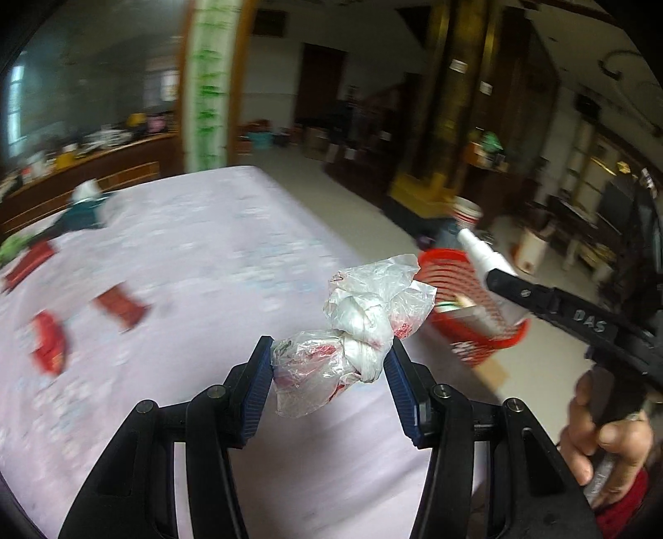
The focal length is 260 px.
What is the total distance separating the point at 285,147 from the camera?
409.1cm

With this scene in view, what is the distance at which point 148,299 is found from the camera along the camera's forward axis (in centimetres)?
27.7

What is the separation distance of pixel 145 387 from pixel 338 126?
3.371 metres

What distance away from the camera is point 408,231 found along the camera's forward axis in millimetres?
2167

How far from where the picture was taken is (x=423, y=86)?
1534 mm

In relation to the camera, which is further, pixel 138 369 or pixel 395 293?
pixel 138 369

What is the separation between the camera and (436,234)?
202.0 centimetres

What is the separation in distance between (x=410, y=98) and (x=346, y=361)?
3.539m

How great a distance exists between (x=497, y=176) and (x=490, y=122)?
66.3cm

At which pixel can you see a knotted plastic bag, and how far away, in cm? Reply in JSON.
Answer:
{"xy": [365, 319], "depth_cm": 10.1}

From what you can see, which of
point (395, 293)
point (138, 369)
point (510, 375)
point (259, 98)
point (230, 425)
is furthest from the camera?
point (259, 98)

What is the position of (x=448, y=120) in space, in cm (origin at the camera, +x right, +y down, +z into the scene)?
(88.5, -116.2, 149.6)

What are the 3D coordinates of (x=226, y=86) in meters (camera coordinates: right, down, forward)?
(-0.498, -0.912, 0.907)

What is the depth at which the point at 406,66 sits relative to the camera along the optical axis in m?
3.768

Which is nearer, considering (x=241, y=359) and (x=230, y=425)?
(x=230, y=425)

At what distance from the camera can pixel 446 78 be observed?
4.387 feet

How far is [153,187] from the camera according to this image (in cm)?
55.4

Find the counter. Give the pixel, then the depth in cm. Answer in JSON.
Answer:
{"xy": [199, 249], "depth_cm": 37.4}

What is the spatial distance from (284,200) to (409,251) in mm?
1576
